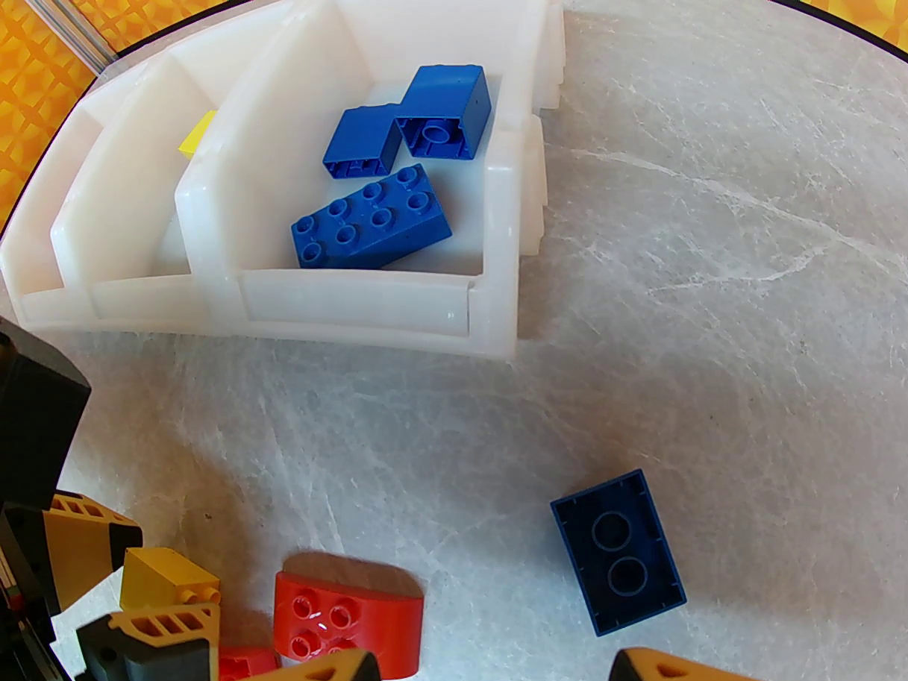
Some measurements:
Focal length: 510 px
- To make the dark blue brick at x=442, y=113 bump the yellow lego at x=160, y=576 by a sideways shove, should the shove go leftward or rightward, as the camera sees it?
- Leftward.
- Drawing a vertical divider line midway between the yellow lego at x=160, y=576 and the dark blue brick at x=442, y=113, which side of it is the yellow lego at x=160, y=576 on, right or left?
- Left.
